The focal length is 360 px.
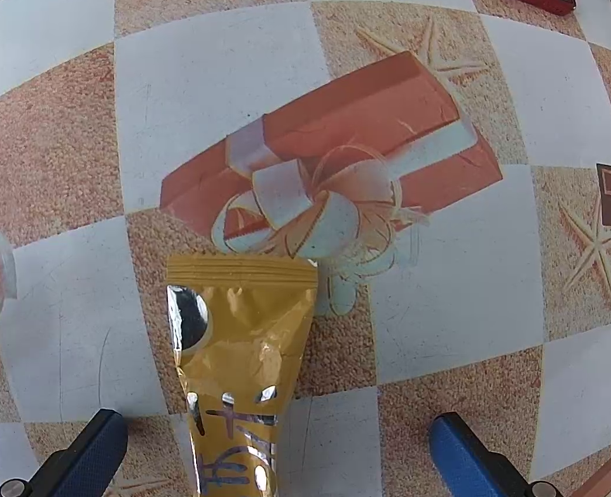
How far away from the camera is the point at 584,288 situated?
129 millimetres

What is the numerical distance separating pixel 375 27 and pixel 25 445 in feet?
0.785

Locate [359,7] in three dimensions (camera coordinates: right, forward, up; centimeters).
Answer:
(2.3, 12.0, 9.7)

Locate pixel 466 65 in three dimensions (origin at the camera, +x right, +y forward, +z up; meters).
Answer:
(0.066, 0.124, 0.077)

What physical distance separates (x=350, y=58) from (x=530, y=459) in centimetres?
19.4

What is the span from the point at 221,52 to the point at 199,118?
2.8 centimetres

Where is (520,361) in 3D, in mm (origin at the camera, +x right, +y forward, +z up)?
(92, 128, -43)

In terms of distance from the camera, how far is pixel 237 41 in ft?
0.384

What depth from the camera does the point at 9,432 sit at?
113mm

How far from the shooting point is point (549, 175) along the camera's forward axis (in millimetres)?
127

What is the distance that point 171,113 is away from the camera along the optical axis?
0.380 ft

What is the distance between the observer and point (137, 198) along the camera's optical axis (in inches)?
4.60

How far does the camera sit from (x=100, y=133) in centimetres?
11.5

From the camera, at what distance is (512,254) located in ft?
0.415

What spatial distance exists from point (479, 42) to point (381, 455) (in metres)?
0.178

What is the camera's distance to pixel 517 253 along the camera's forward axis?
0.127m

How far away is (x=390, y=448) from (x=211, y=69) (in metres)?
0.159
